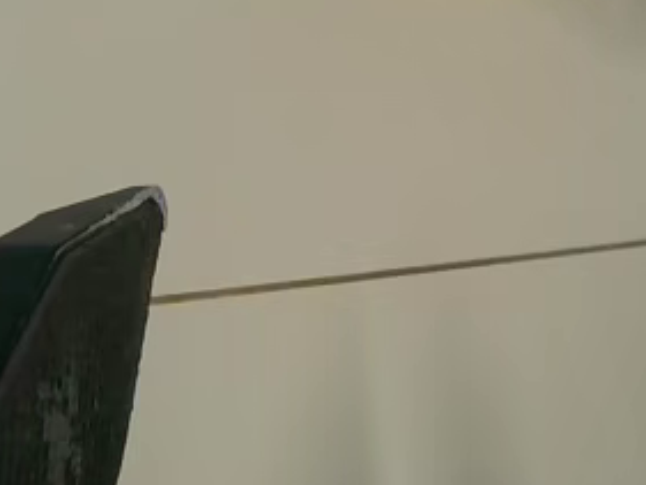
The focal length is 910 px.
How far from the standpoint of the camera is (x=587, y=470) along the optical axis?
175 millimetres

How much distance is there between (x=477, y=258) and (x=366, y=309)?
0.093 feet

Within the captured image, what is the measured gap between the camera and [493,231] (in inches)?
8.49

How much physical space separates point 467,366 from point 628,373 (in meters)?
0.033

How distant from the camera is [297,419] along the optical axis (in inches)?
7.56

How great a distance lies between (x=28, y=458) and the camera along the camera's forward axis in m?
0.070

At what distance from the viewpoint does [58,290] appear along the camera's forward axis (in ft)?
0.245

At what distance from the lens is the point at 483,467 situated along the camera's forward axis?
0.588 ft

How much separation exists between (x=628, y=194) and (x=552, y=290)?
0.119 ft

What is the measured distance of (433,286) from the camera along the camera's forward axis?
0.208 m

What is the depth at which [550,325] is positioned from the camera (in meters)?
0.197

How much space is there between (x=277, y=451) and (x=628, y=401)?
0.071 metres

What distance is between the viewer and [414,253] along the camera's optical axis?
0.215 metres

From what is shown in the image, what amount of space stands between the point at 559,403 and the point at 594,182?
6.3 centimetres

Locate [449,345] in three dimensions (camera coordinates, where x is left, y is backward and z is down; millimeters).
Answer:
(-28, -198, 22)

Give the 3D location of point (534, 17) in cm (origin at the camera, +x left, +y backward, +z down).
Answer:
(-6.7, -27.9, -7.1)

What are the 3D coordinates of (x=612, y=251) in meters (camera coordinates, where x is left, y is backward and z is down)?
(-0.067, -0.206, 0.002)
